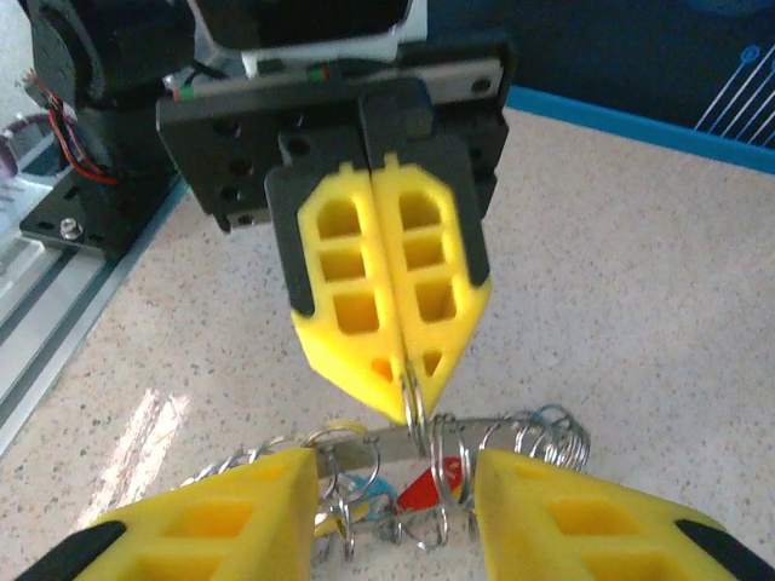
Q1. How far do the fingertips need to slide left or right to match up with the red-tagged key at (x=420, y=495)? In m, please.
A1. 0.015 meters right.

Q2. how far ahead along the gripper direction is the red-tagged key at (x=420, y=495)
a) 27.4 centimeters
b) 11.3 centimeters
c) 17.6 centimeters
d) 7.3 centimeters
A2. b)

